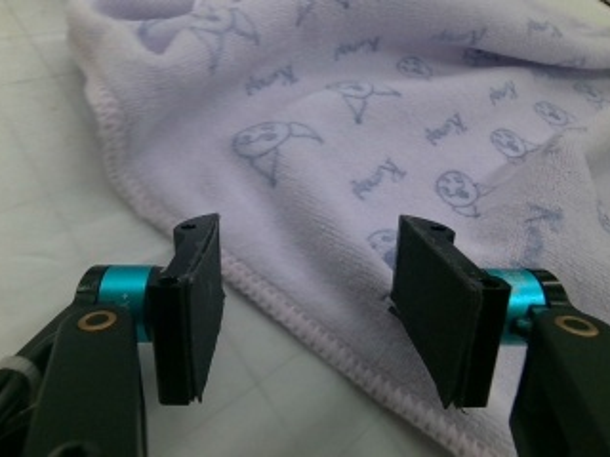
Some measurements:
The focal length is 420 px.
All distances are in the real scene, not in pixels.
Prompt: How long would a straight line from pixel (115, 84) to pixel (481, 80) be?
Response: 0.173 metres

Prompt: How long would a straight line from pixel (264, 273) to pixel (218, 383) be?
Response: 0.028 metres

Prompt: How long would a straight line from pixel (431, 267) to pixel (527, 336) be?
Response: 0.020 metres

Prompt: Find out if pixel (264, 273) is farther than 0.04 metres from the camera
(Y/N)
Response: Y

Prompt: How far into the scene is pixel (115, 84), counting from the camera?
Response: 0.096 metres

